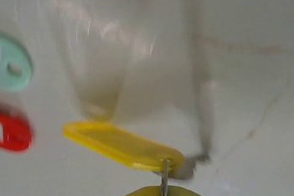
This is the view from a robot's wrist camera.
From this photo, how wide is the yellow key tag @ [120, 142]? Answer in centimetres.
Best guess: 1.2 centimetres.
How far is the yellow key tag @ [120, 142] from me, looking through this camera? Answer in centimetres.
About 12.8 centimetres from the camera.
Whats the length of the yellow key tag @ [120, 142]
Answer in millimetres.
around 48 millimetres
